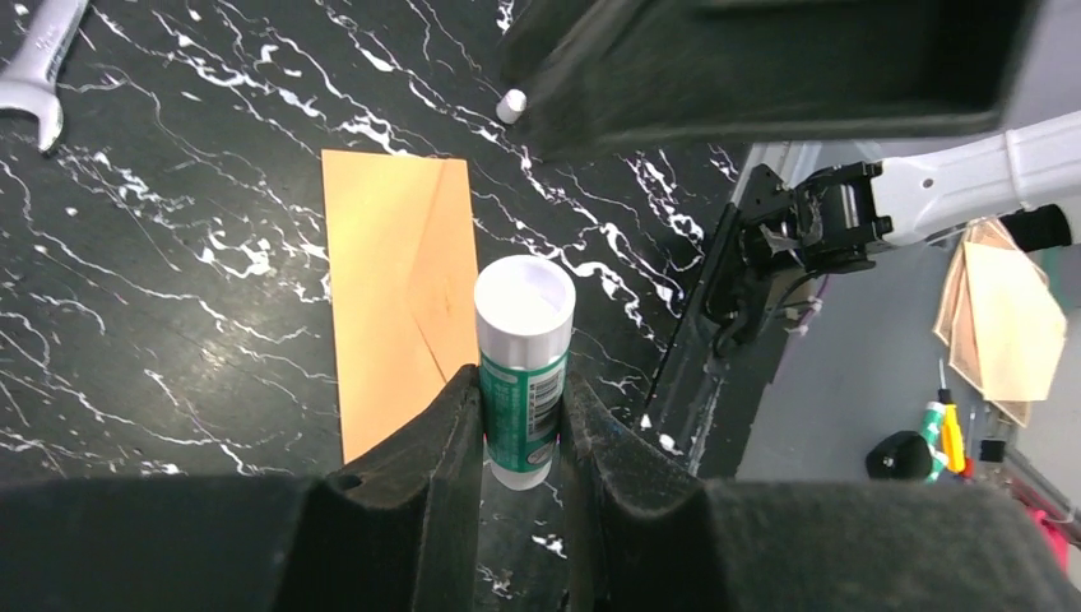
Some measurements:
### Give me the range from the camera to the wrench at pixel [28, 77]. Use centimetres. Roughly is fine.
Looks like 32 cm.

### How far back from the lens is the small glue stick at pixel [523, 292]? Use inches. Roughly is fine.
The depth is 4 in.

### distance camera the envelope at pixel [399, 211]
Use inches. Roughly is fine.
Around 16 in.

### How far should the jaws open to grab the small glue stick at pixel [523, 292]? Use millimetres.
19 mm wide.

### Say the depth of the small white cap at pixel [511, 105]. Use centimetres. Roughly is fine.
Roughly 45 cm.

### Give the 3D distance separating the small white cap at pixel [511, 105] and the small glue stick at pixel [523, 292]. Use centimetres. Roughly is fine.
38 cm

